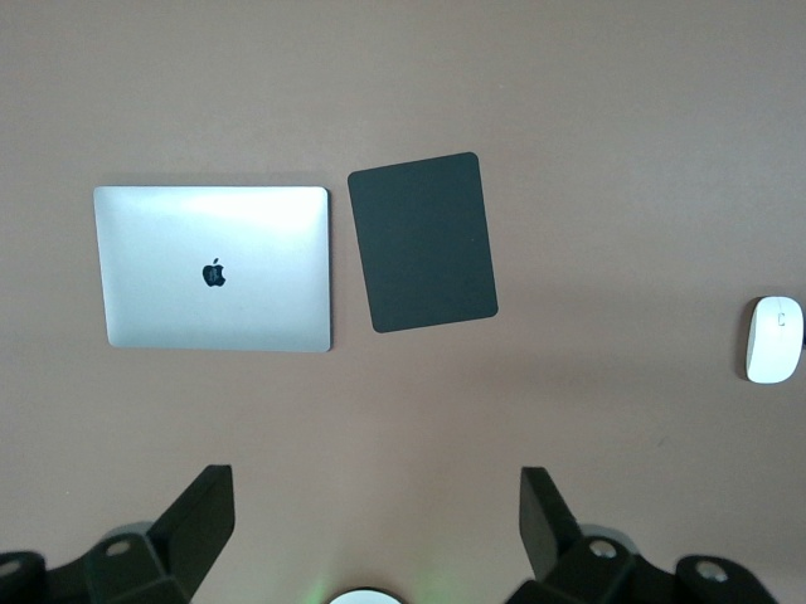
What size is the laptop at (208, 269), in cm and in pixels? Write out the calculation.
True size ≈ 30.5 cm
Opposite edges: (101, 269), (329, 269)
Size in the image = 329 - 101 = 228 px
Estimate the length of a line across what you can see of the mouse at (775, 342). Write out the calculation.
True size ≈ 11.2 cm
Opposite edges: (775, 297), (775, 383)
Size in the image = 383 - 297 = 86 px
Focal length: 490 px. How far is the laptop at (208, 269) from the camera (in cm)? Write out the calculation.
Distance from the camera = focal length × true size / size in the image = 490 × 30.5 / 228 = 65.5 cm
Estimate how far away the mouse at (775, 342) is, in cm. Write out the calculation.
Distance from the camera = focal length × true size / size in the image = 490 × 11.2 / 86 = 63.8 cm
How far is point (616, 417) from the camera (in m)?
0.648
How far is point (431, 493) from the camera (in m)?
0.677
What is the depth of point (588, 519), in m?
0.674
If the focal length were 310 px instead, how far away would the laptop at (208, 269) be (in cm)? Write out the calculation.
Distance from the camera = focal length × true size / size in the image = 310 × 30.5 / 228 = 41.5 cm
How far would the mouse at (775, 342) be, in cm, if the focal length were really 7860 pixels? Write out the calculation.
Distance from the camera = focal length × true size / size in the image = 7860 × 11.2 / 86 = 1023.6 cm
